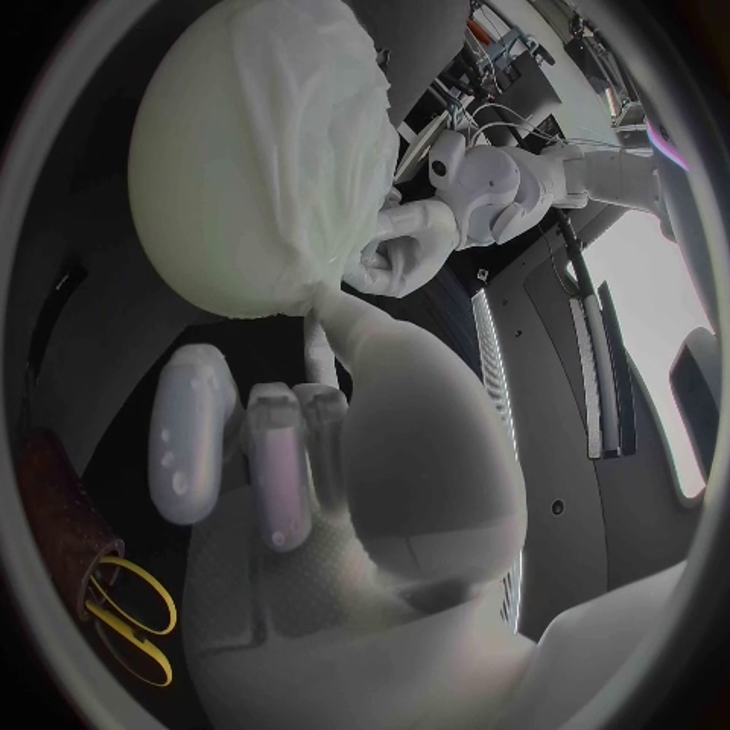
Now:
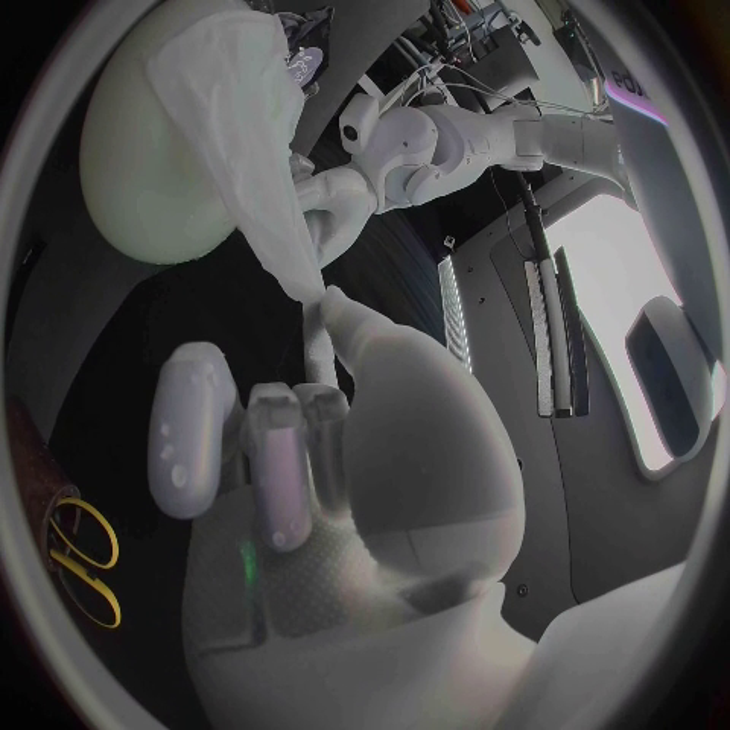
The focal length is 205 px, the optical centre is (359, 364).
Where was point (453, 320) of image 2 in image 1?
[490, 355]
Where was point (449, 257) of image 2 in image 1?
[482, 290]
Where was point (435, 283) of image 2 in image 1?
[470, 318]
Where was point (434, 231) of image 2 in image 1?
[466, 265]
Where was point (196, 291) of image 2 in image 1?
[242, 327]
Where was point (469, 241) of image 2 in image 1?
[502, 272]
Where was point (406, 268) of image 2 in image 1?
[443, 304]
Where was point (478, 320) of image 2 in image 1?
[515, 354]
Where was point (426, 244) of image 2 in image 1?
[459, 278]
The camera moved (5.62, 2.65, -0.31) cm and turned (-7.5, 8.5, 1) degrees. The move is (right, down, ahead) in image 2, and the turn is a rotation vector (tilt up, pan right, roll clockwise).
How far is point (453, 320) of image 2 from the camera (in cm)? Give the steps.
In image 1: (490, 355)
Lens distortion: too large to triangulate
Estimated depth ≈ 202.0 cm
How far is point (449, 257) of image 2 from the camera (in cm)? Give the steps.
In image 1: (482, 290)
Lens distortion: too large to triangulate
Estimated depth ≈ 258.4 cm
